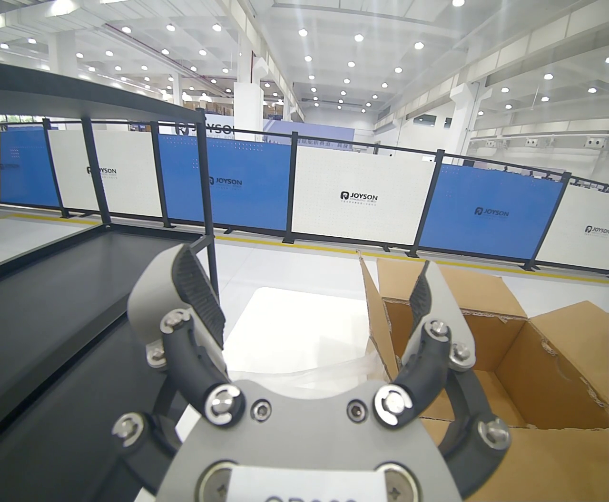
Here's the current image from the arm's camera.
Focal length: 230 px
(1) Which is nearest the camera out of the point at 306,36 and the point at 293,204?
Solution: The point at 293,204
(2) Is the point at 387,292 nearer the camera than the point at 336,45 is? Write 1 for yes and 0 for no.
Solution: 1
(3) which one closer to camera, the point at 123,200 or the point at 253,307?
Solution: The point at 253,307
